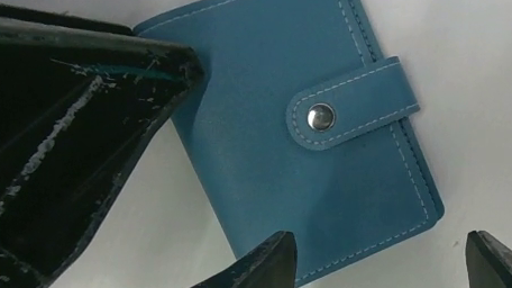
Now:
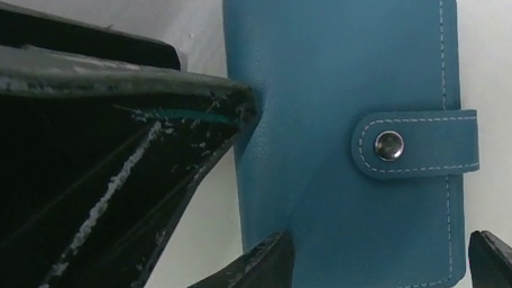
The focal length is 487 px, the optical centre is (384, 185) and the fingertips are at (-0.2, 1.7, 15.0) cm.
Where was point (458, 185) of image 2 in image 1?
[405, 130]
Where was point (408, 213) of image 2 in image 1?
[363, 171]
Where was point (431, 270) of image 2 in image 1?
[407, 217]
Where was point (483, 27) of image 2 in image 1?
out of view
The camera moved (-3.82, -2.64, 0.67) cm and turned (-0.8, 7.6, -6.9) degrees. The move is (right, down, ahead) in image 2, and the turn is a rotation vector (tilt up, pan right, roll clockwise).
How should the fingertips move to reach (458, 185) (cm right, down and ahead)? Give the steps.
Same point in image 1: (405, 130)
Lens distortion: small
Corrected for the turn = (405, 130) rotated by (0.8, -7.6, 6.9) degrees = (347, 122)
Shift in x = 347 − 458 = -111 px
Pixels from centre = 347 − 384 = -37 px
Depth = (focal length × move right − pixels from centre × move ahead) ÷ shift = (487 × (-3.82) − (-37) × 0.67) ÷ (-111) = (-1860.34 − (-24.79)) ÷ (-111) = -1835.55 ÷ (-111) = 16.5 cm
Right of the camera = (x − centre x) × depth ÷ focal length = (458 − 384) × 16.5 ÷ 487 = 2.5 cm
Down from the camera = (y − centre y) × depth ÷ focal length = (185 − 185) × 16.5 ÷ 487 = 0.0 cm
Offset = (right, down, depth) − fingertips = (2.5, 0.0, 16.5) − (-0.2, 1.7, 15.0) = (2.7, -1.7, 1.5) cm
Between the fingers? no
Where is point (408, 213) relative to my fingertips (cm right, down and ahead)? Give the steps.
Same point in image 1: (363, 171)
Lens distortion: small
Corrected for the turn = (363, 171) rotated by (0.8, -7.6, 6.9) degrees = (300, 158)
Shift in x = 300 − 408 = -108 px
Pixels from centre = 300 − 384 = -84 px
Depth = (focal length × move right − pixels from centre × move ahead) ÷ shift = (487 × (-3.82) − (-84) × 0.67) ÷ (-108) = (-1860.34 − (-56.28)) ÷ (-108) = -1804.06 ÷ (-108) = 16.7 cm
Right of the camera = (x − centre x) × depth ÷ focal length = (408 − 384) × 16.7 ÷ 487 = 0.8 cm
Down from the camera = (y − centre y) × depth ÷ focal length = (213 − 185) × 16.7 ÷ 487 = 1.0 cm
Offset = (right, down, depth) − fingertips = (0.8, 1.0, 16.7) − (-0.2, 1.7, 15.0) = (1.0, -0.7, 1.7) cm
Between the fingers? no
